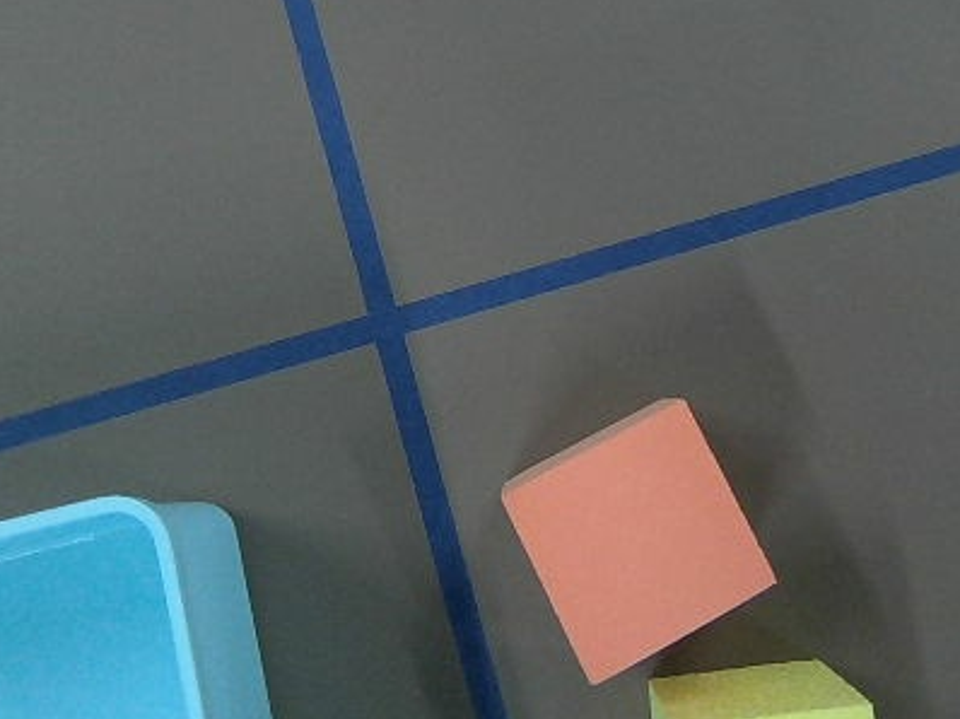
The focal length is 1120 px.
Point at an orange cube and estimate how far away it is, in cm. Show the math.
Pixel: (630, 522)
Edges: (586, 441), (684, 632)
Size in pixels = sqrt((684 - 586)^2 + (632 - 441)^2) = 215 px
True size ≈ 6.2 cm
Depth = focal length * true size / size in pixels = 1120 * 6.2 / 215 = 32.3 cm
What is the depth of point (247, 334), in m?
0.393
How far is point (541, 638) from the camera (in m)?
0.382
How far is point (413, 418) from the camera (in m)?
0.391
